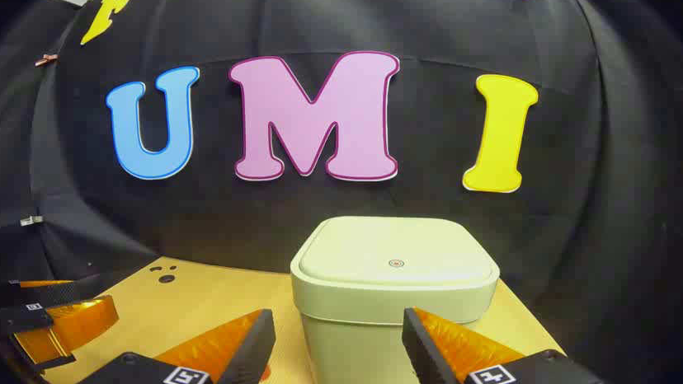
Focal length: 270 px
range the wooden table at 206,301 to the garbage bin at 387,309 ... 55.9 cm
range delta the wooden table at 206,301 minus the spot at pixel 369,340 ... 34.8 cm
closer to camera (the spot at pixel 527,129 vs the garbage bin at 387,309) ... the garbage bin at 387,309
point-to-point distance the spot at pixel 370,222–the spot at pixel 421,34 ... 43.3 cm
